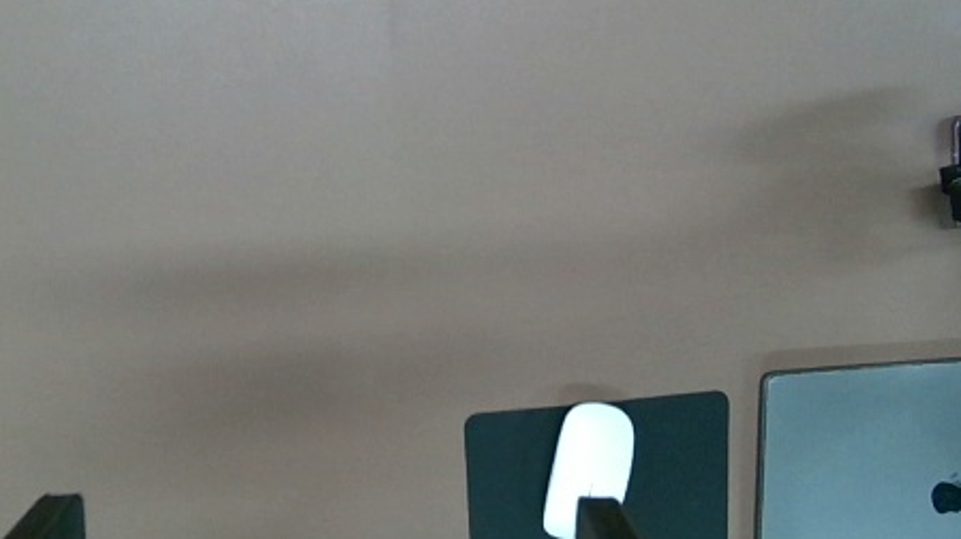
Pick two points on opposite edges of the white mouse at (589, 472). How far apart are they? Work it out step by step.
True size ~ 6.1 cm
Edge pixels: (552, 464), (628, 482)
Size in pixels = sqrt((628 - 552)**2 + (482 - 464)**2) = 78 px
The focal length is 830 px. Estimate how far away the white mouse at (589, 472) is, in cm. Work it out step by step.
Distance = focal length * true size / size in pixels = 830 * 6.1 / 78 = 64.9 cm
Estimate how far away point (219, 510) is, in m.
0.629
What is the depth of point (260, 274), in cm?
60.2
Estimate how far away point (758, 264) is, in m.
0.628
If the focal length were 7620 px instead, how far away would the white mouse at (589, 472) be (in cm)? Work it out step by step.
Distance = focal length * true size / size in pixels = 7620 * 6.1 / 78 = 595.9 cm
